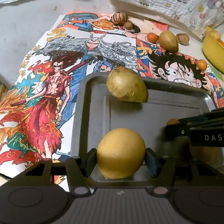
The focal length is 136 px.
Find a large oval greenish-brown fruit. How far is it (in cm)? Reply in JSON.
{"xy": [126, 85], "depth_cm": 20.0}
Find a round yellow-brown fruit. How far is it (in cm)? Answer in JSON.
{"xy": [121, 152], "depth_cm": 13.0}
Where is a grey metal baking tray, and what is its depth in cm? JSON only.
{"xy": [81, 119], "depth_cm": 19.1}
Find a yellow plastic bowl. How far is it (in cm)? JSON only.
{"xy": [218, 55], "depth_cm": 33.7}
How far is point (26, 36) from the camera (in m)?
0.424
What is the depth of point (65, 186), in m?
0.160
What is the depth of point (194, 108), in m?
0.271
